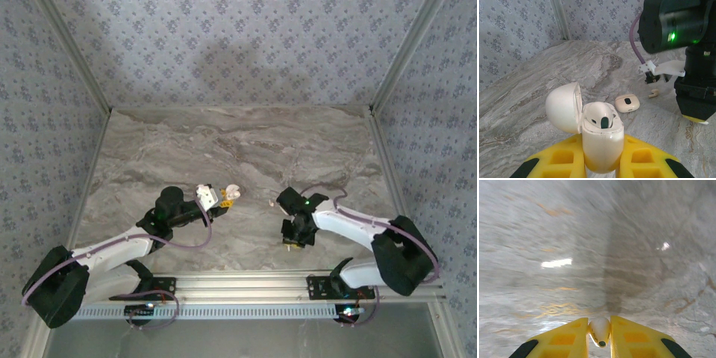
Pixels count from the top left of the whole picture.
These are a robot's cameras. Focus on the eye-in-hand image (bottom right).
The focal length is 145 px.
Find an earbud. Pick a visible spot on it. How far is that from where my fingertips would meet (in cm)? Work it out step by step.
Where the fingertips would meet: at (599, 323), depth ≈ 9.3 cm
Earbud: at (600, 327), depth ≈ 9.3 cm
Forward = object depth − fingertip depth = 9.3 − 9.3 = 0.0 cm
Right of the fingertips ≈ 0.0 cm
Down from the fingertips ≈ 0.2 cm
Total distance = √(forward² + right² + down²) = √(0.0² + 0.0² + 0.2²) = 0.2 cm
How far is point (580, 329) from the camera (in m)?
0.07
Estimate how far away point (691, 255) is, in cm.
7.3
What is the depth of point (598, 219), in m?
0.07
